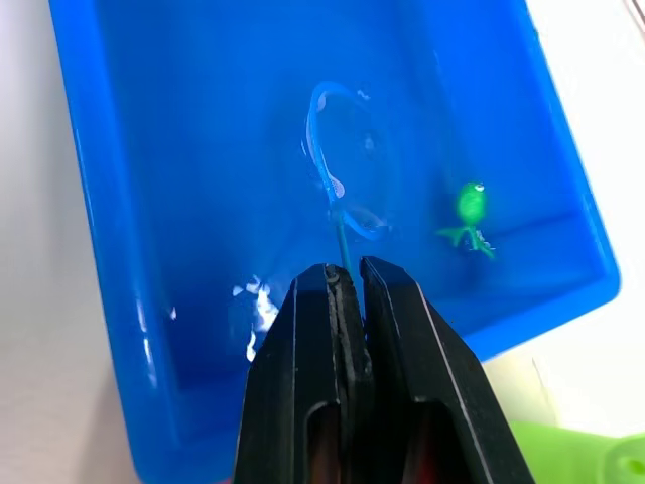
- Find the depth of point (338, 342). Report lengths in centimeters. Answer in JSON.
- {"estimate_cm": 6.6}
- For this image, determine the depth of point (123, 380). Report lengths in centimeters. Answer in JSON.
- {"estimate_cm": 8.4}
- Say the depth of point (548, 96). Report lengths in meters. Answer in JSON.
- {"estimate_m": 0.189}
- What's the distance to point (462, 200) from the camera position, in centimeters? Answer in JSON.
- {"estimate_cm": 21.8}
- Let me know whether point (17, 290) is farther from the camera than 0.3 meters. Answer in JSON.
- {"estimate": false}
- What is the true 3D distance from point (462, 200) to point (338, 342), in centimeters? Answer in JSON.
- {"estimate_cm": 17.4}
